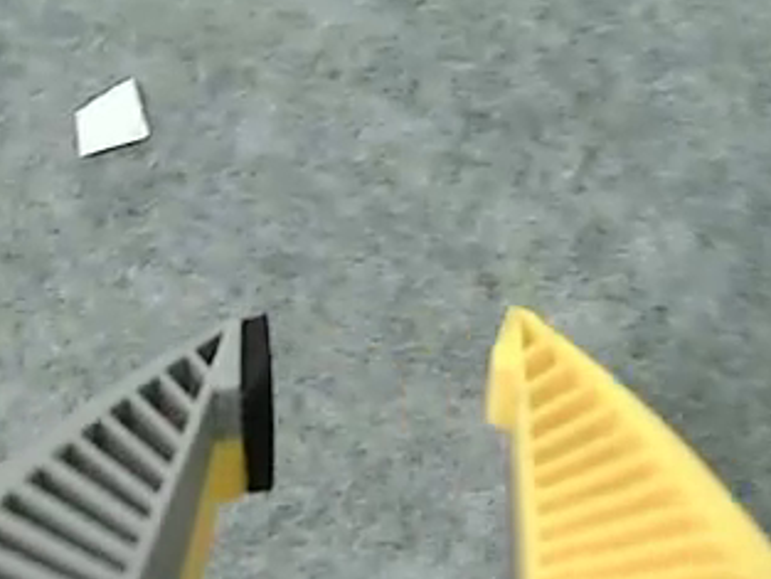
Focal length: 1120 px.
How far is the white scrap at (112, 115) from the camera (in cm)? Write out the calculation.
Physical span: about 1.4 cm
Edge pixels: (75, 127), (143, 107)
Span in the image = sqrt((143 - 75)^2 + (127 - 107)^2) = 71 px
Depth = focal length * physical span / span in the image = 1120 * 1.4 / 71 = 22.1 cm
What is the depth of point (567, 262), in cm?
19.7
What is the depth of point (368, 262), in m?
0.205
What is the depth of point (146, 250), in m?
0.214
